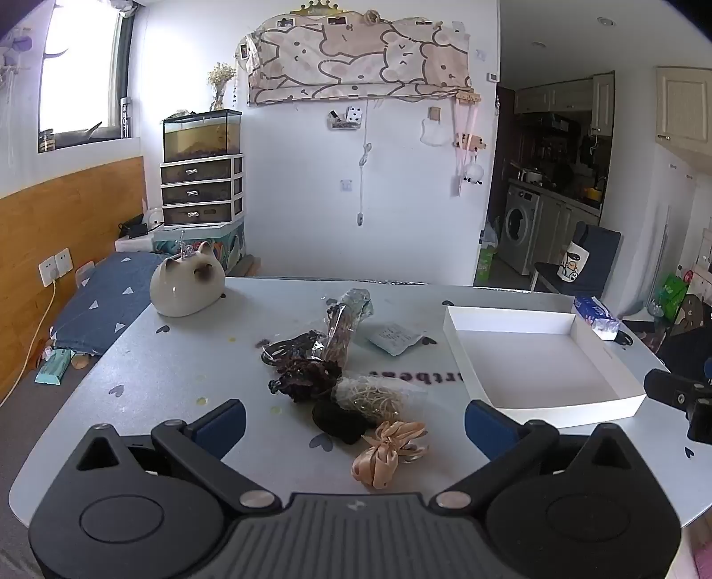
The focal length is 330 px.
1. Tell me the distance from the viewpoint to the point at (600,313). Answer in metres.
0.60 metres
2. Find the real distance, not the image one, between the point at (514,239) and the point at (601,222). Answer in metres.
1.29 metres
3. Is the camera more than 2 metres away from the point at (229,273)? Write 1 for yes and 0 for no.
0
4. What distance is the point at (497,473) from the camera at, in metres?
0.07 metres
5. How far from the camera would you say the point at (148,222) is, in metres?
1.26 metres
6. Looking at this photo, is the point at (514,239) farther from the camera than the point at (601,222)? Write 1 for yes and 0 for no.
1
